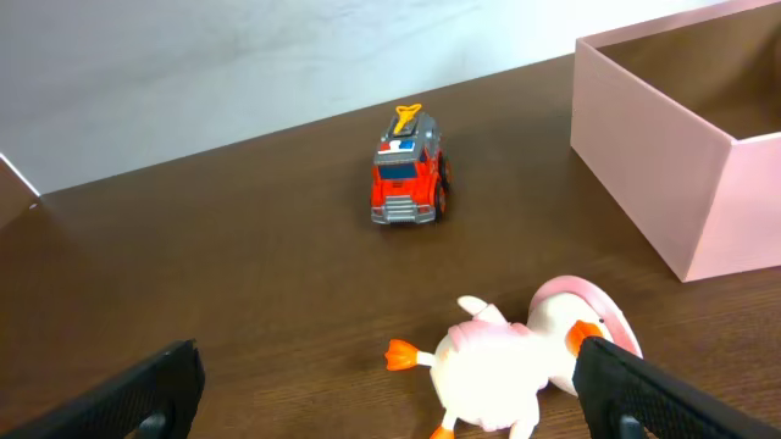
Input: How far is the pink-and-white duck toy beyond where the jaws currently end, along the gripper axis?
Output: 7.2 centimetres from the fingertips.
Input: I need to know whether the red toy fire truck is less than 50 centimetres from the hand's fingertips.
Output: Yes.
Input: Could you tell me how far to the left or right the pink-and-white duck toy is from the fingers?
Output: 5.2 centimetres right to line up with the pink-and-white duck toy.
